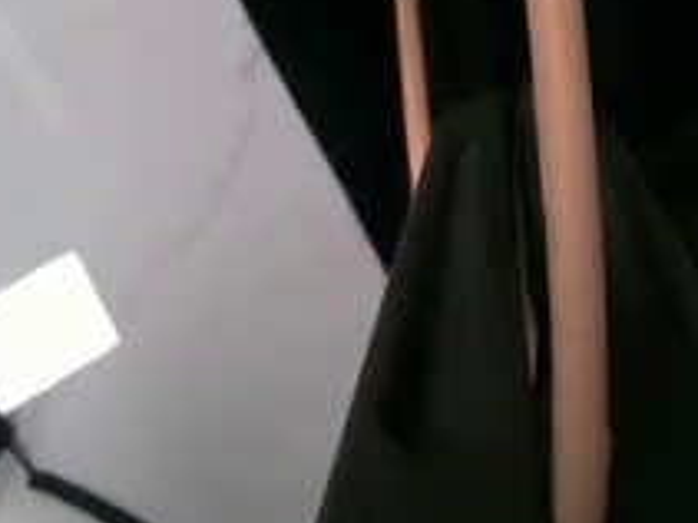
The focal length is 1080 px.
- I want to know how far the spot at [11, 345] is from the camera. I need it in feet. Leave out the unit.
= 4.3
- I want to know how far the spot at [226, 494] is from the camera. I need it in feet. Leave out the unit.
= 3.9
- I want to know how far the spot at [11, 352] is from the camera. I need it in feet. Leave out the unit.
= 4.3
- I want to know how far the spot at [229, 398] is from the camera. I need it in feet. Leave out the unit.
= 4.1
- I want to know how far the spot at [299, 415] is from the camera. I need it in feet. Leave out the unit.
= 4.0
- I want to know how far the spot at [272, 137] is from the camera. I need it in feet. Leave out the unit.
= 4.6
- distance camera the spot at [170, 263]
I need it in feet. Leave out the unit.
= 4.4
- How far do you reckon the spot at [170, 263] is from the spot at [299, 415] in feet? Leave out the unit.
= 0.9
